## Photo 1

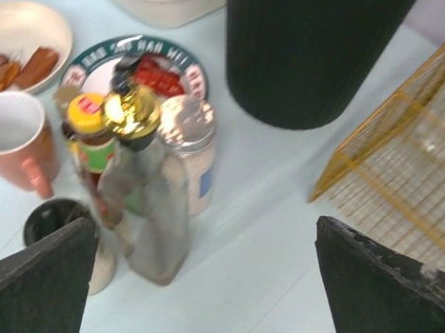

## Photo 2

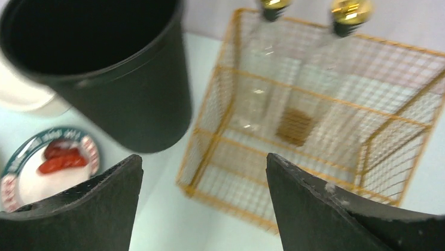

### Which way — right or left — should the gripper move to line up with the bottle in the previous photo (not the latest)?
Left.

